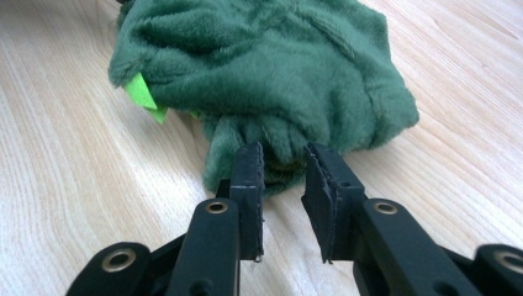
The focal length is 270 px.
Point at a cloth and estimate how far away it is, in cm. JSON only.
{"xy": [276, 65], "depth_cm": 11.4}
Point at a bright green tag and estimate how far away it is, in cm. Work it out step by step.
Location: (137, 89)
Endpoints: (131, 80), (163, 121)
Apparent size = √((163 − 131)² + (121 − 80)²) = 52 px
Actual size ≈ 2.3 cm
Depth = focal length × actual size / apparent size = 270 × 2.3 / 52 = 11.9 cm
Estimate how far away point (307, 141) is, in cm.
10.9
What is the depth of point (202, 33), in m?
0.116
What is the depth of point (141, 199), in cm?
13.0
